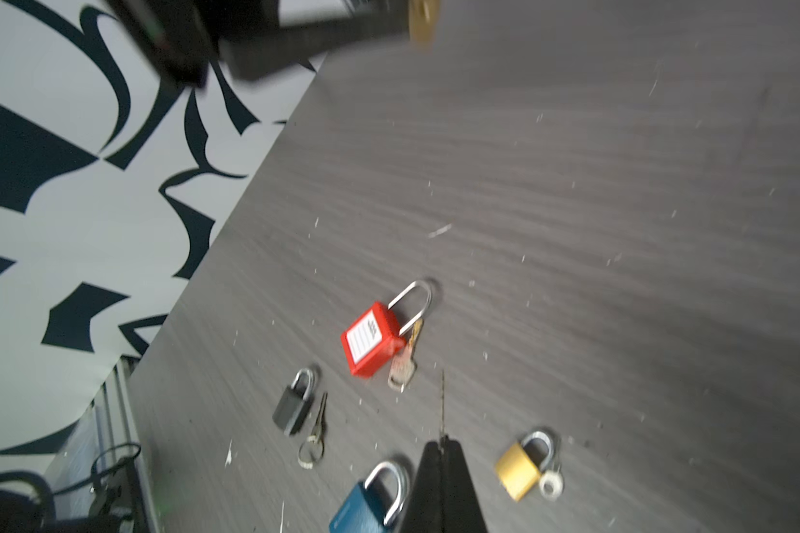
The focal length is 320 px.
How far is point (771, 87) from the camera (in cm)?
19.8
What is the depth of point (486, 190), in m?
0.281
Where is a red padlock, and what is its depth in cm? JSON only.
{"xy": [371, 340], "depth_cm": 25.5}
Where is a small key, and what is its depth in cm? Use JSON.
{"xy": [403, 364], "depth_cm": 25.4}
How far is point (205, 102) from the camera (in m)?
0.535
